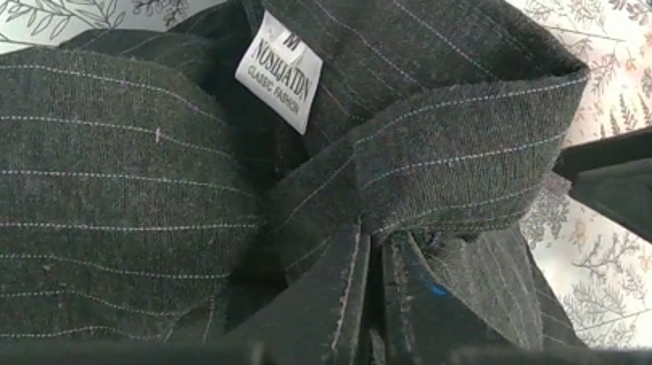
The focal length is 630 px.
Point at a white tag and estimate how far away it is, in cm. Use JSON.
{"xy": [277, 69], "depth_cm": 16.4}
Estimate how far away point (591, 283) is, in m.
0.45
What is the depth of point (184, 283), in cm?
14.5
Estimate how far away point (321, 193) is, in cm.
14.7
